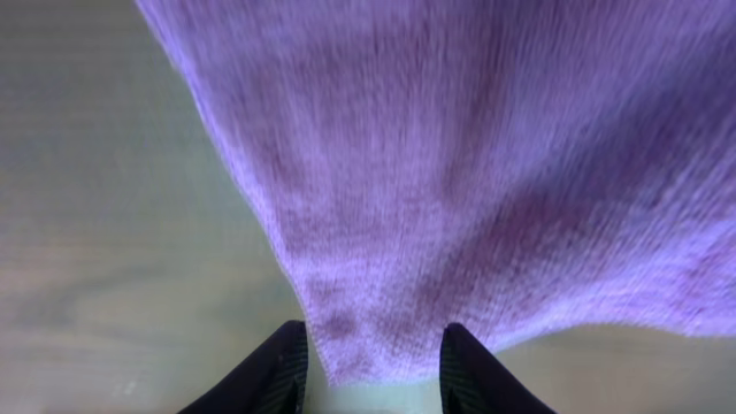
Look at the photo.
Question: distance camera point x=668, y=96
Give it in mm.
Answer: 82

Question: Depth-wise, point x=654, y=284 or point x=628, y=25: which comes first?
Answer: point x=628, y=25

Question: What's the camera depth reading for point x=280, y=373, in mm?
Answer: 71

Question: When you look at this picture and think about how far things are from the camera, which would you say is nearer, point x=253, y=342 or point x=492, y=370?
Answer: point x=492, y=370

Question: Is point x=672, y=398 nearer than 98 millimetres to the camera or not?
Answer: no

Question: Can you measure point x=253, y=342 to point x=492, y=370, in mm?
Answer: 137

